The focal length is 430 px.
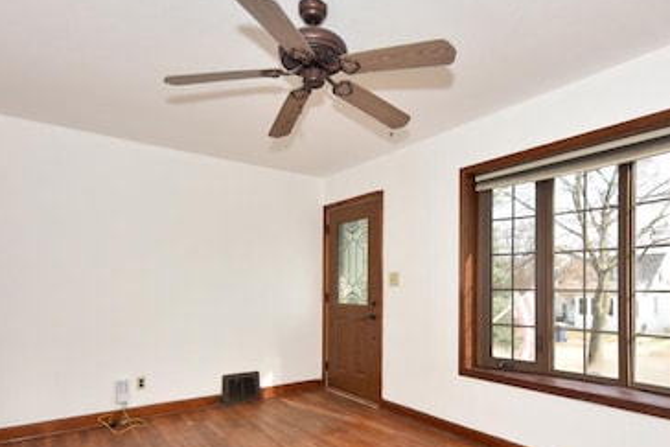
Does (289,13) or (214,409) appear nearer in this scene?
(289,13)

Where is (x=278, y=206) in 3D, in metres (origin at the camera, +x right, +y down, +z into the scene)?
(-0.62, -0.14, 4.95)

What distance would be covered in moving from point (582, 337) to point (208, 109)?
316 cm

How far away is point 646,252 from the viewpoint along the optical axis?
2.65 meters

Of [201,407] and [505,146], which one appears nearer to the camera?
[505,146]

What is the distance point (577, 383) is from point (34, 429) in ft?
13.7

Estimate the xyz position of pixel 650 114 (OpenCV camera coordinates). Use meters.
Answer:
(1.81, -0.59, 2.52)

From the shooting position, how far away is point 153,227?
413 centimetres

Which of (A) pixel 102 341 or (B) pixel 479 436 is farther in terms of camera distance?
(A) pixel 102 341

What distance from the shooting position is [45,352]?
3495mm

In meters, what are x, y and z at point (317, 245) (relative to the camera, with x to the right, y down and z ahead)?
(-0.20, 0.32, 5.20)

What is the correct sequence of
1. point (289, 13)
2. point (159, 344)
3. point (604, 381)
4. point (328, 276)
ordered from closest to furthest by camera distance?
point (289, 13) → point (604, 381) → point (159, 344) → point (328, 276)

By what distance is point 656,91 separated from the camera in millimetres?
2511

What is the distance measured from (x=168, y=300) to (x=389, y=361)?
87.4 inches

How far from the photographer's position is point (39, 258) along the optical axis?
3.59m

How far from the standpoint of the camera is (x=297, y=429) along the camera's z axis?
3477mm

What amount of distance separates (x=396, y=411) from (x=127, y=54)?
11.5 feet

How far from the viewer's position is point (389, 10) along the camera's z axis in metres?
2.18

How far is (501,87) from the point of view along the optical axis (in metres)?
2.98

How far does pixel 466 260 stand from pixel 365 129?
1.37 metres

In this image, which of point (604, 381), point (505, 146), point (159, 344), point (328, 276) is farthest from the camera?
point (328, 276)

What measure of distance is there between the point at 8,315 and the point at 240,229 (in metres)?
2.11

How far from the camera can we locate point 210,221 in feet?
14.7
